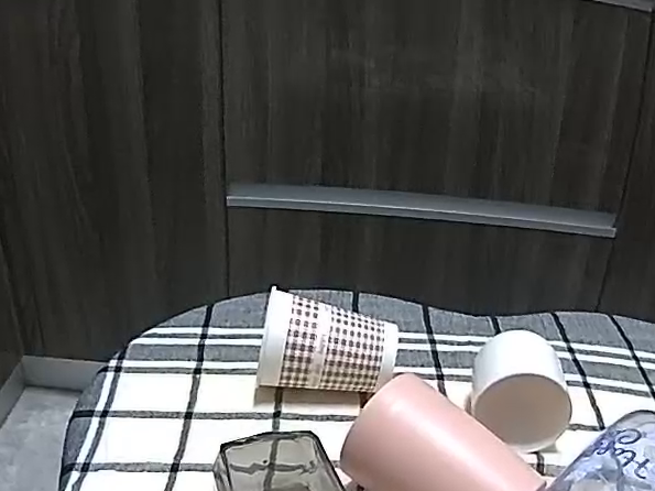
Q1. Consider the checked paper cup at column 326, row 339. Is the white cup at column 522, row 392 to its right or its left in the image?
A1. right

Q2. Is the checked paper cup at column 326, row 339 too wide for the jaws at an opening of 3.9 inches?
A2. no

Q3. Getting the pink cup at column 439, row 466 to the checked paper cup at column 326, row 339 means moving it which way on screen, right or left?
A3. left

Q4. The checked paper cup at column 326, row 339 doesn't move. Which direction in the frame, up or down, does the pink cup at column 439, row 466 have to travel to reach it?
A4. up

Q5. Where is the white cup at column 522, row 392 vertically in the frame compared to the pink cup at column 439, row 466, up or down?
A5. up

